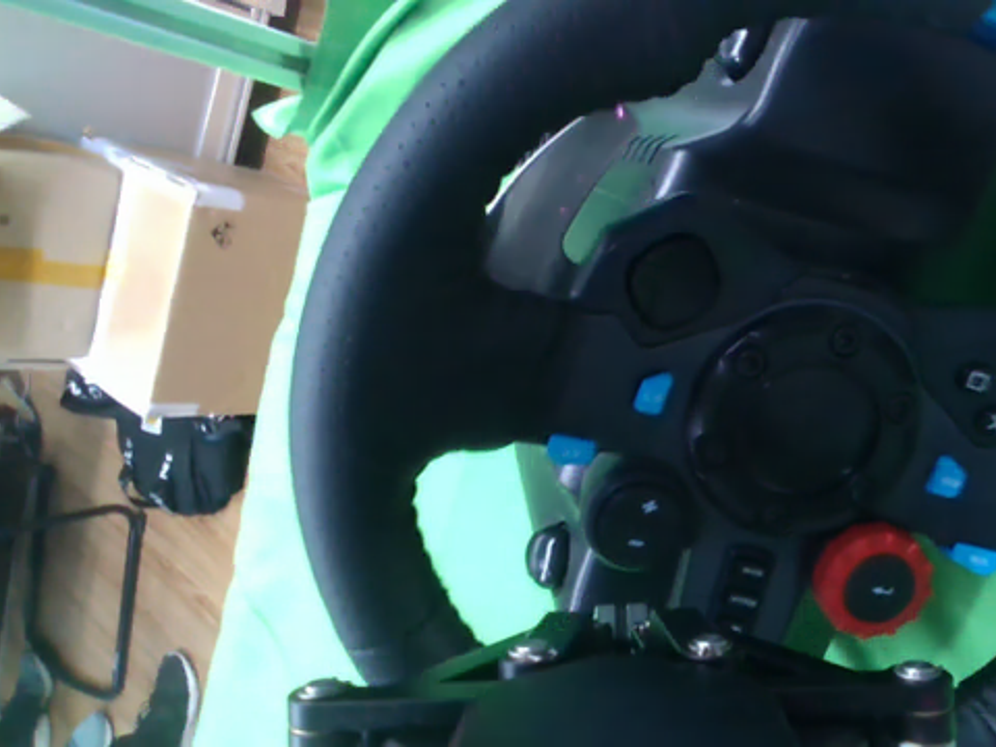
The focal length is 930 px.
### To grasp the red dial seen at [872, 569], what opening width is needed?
About 3.4 cm.

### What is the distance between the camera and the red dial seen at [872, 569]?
About 27.6 cm.

